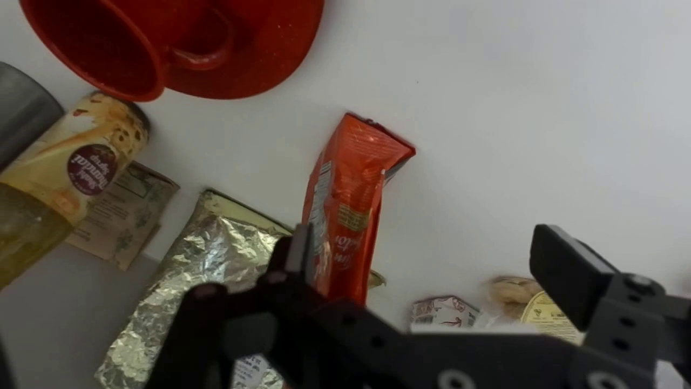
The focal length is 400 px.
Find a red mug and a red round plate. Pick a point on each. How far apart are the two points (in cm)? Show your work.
Red mug: at (119, 39), depth: about 29.1 cm
Red round plate: at (274, 25), depth: about 30.2 cm
Difference in the image plane: about 11.3 cm
Depth difference = 30.2 - 29.1 = 1.1 cm
Distance = sqrt(difference in the image plane^2 + depth difference^2) = sqrt(11.3^2 + 1.1^2) = 11.4 cm
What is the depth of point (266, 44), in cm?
31.6
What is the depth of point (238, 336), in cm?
11.2
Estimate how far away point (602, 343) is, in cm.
8.4
